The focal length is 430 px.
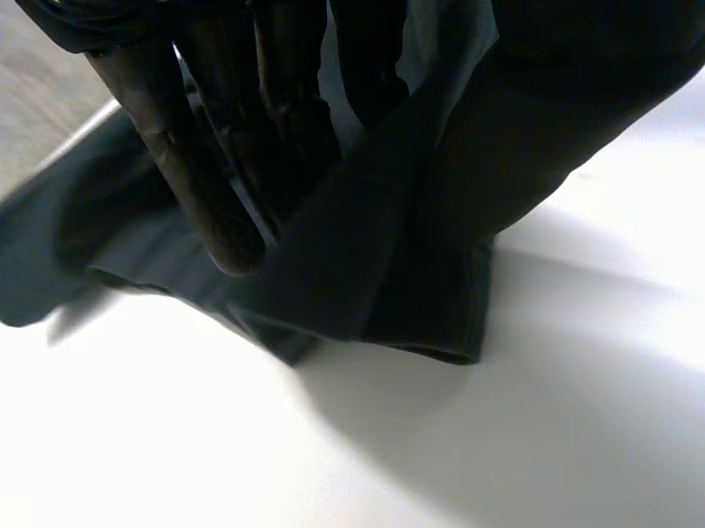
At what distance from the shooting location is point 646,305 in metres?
0.24

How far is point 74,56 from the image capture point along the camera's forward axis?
665 millimetres

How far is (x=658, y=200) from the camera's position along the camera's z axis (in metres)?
0.27

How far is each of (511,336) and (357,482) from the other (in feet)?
0.39

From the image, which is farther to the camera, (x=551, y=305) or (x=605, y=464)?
(x=551, y=305)

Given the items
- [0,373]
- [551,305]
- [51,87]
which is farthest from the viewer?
[51,87]

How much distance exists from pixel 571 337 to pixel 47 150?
766 millimetres

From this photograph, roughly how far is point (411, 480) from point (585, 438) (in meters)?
0.09

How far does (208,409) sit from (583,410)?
0.22m

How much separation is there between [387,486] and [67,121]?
0.74 m

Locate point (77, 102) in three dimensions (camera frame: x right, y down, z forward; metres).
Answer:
(-0.438, -0.262, 0.680)

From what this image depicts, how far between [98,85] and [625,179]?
0.76 m

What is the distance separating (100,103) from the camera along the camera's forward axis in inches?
27.61

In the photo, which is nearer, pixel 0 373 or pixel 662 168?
pixel 662 168

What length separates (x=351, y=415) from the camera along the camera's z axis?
252mm

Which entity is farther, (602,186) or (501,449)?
(602,186)

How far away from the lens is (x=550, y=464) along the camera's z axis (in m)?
0.21

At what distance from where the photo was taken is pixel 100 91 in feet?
2.29

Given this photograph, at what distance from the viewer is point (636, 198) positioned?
27.6cm

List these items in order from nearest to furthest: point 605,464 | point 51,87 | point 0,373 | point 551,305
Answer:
point 605,464 < point 551,305 < point 0,373 < point 51,87

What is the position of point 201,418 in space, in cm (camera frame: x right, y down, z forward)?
(-9.8, 9.7, 27.7)

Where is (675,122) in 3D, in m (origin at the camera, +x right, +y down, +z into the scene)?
(0.235, -0.106, 0.312)

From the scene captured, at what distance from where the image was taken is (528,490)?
20.4 centimetres
